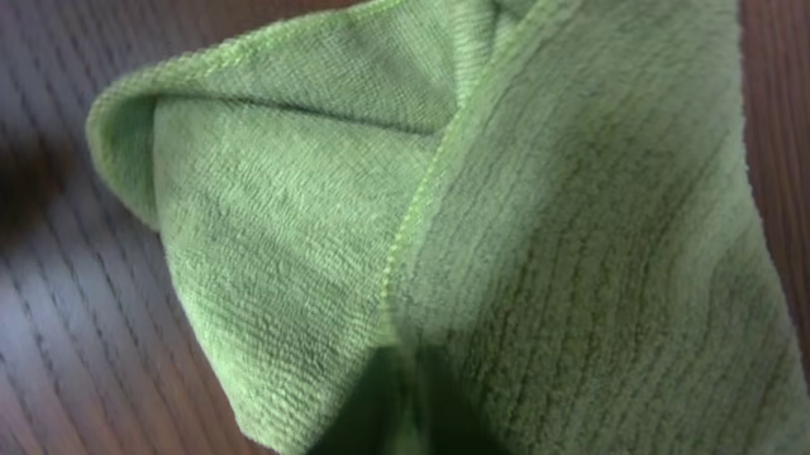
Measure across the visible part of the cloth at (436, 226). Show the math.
Actual size: about 18.0 cm
Endpoints: (154, 227), (760, 226)
Apparent size = sqrt((760 - 154)^2 + (227 - 226)^2) = 606 px
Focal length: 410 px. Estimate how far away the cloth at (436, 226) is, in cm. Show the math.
Depth = focal length * actual size / apparent size = 410 * 18.0 / 606 = 12.2 cm
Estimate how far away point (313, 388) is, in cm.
10.4
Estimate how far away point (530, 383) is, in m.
0.108
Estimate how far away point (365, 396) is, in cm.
6.9
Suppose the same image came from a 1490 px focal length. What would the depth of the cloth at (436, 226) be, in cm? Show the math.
Depth = focal length * actual size / apparent size = 1490 * 18.0 / 606 = 44.3 cm
